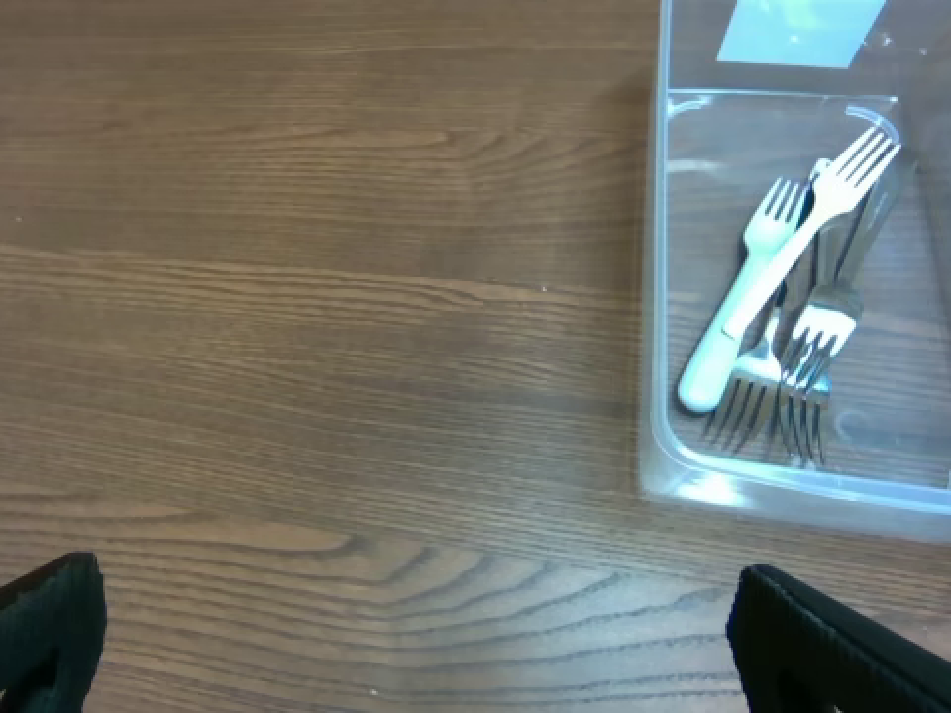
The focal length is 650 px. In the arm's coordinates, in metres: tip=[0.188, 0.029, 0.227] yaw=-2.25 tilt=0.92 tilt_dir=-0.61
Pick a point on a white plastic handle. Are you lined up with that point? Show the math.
White plastic handle: pixel (704, 383)
Where the gripper would land if it went straight down: (464, 649)
Offset right in the picture ≈ 0.133 m
Offset up in the picture ≈ 0.130 m
Picture right, in the arm's axes = (cos(yaw), sin(yaw)) = (cos(-2.25), sin(-2.25)) = (-0.628, -0.778)
Picture up, in the arm's axes = (-sin(yaw), cos(yaw)) = (0.778, -0.628)
Move = offset right · picture right + offset up · picture up = 0.133 · (-0.628, -0.778) + 0.130 · (0.778, -0.628) = (0.018, -0.185) m
Goal = tip + move = (0.188, 0.029) + (0.018, -0.185) = (0.206, -0.156) m
Length of the move = √(0.018² + (-0.185)²) = 0.186 m
Lined up (within 0.02 m)? 0.186 ≥ 0.02, so no
